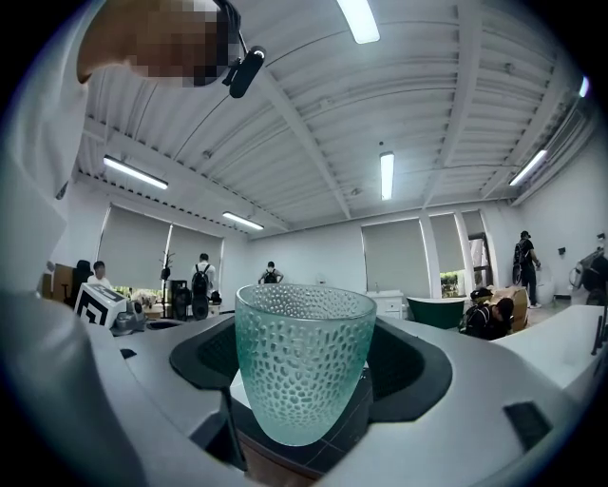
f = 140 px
the point at (329, 246) depth estimate - 397 cm
estimated depth of the point at (378, 236) - 348 cm
depth excess of the point at (247, 239) over the point at (312, 251) - 111 cm
the point at (329, 233) behind the point at (397, 169) (depth) - 199 cm
